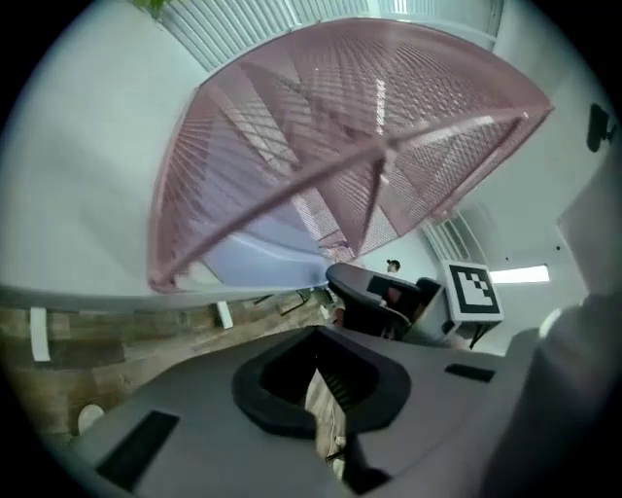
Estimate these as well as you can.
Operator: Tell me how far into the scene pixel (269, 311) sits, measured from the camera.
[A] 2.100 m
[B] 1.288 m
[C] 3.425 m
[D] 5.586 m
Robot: [B] 1.288 m
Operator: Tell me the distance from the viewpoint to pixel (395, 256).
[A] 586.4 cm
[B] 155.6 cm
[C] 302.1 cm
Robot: [C] 302.1 cm
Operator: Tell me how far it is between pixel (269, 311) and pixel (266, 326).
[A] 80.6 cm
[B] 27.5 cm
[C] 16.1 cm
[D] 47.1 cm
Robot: [C] 16.1 cm
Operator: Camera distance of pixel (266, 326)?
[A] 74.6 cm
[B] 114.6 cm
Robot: [B] 114.6 cm
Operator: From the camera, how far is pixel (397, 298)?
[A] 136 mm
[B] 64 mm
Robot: [A] 136 mm
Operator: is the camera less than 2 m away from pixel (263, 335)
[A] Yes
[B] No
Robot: [A] Yes
